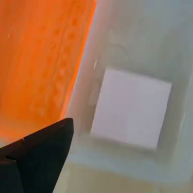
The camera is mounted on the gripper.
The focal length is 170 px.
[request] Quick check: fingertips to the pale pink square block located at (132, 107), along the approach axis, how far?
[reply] 8.7cm
